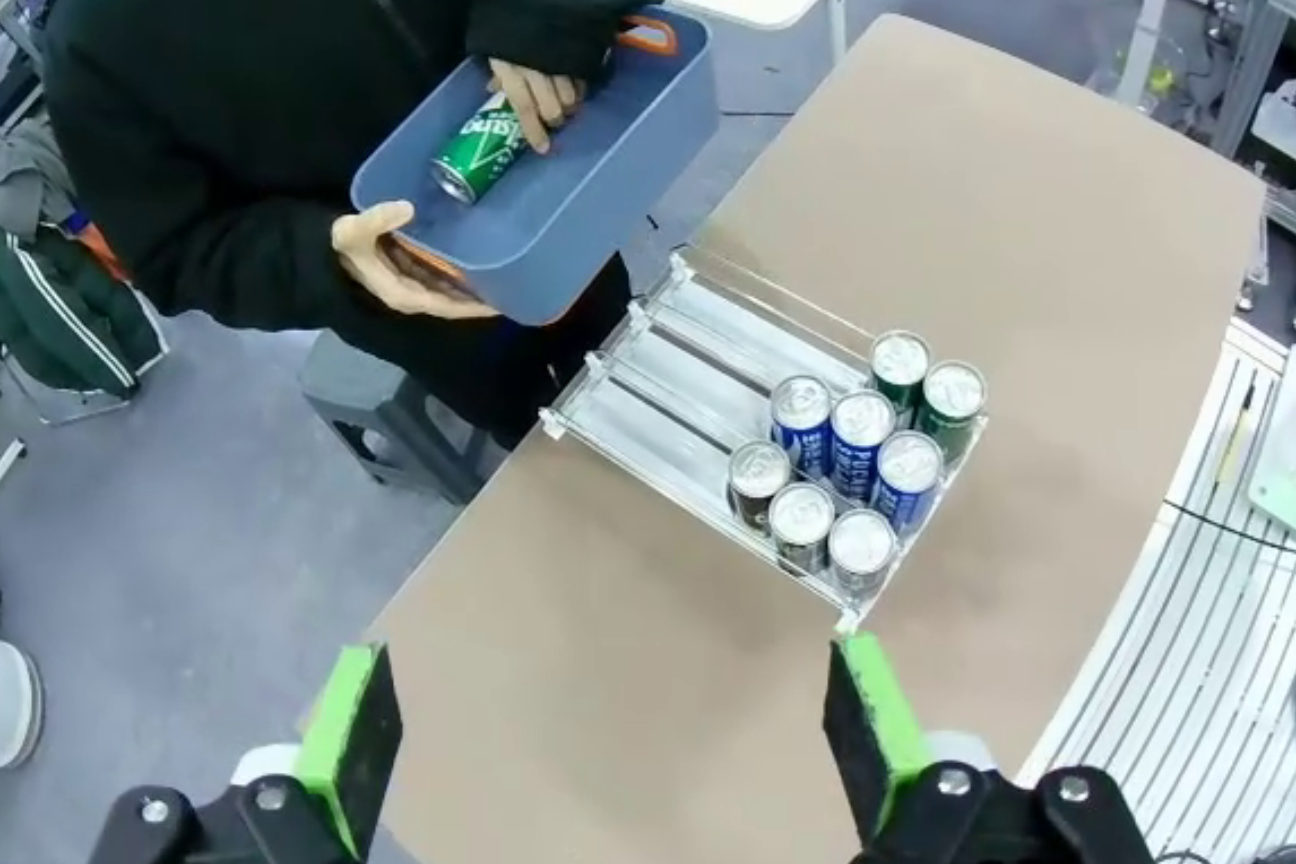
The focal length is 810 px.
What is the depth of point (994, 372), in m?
0.77
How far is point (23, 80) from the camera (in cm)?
341.8
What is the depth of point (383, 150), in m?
0.62
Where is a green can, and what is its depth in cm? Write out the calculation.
Pixel: (478, 157)
Edge pixels: (445, 191), (515, 114)
Span in the image = √((515 - 445)² + (191 - 114)²) = 104 px
Real span ≈ 8.8 cm
Depth = focal length · real span / span in the image = 810 · 8.8 / 104 = 68.5 cm
